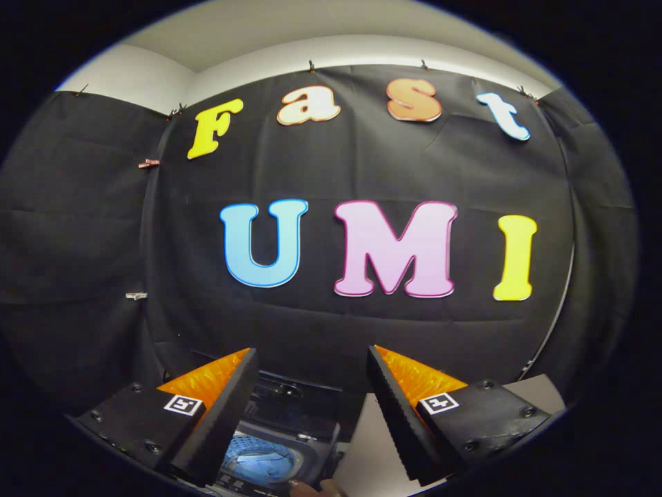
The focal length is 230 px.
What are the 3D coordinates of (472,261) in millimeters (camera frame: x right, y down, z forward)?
(416, 40, 572)

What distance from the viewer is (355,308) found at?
0.637m

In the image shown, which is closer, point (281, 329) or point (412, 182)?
point (412, 182)

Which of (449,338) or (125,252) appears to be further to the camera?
(125,252)

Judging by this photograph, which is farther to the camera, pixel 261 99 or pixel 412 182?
pixel 261 99

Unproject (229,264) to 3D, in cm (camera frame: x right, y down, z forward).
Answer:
(-35.4, 6.0, 73.0)

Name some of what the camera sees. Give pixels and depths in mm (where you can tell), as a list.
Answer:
- black cloth wall (351, 331): 635 mm
- small washing machine (289, 431)

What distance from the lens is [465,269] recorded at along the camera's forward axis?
576 millimetres

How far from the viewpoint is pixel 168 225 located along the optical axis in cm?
80.4

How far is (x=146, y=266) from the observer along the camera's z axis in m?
0.768

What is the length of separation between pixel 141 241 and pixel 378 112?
3.839 feet

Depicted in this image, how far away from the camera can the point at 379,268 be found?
24.76 inches

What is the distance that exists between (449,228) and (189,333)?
108.0 centimetres

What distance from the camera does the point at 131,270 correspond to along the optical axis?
2.331ft

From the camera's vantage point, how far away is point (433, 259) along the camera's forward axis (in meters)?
0.598

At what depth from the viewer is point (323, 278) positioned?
661 millimetres

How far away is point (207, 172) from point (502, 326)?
1258mm

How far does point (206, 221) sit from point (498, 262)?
1016 millimetres
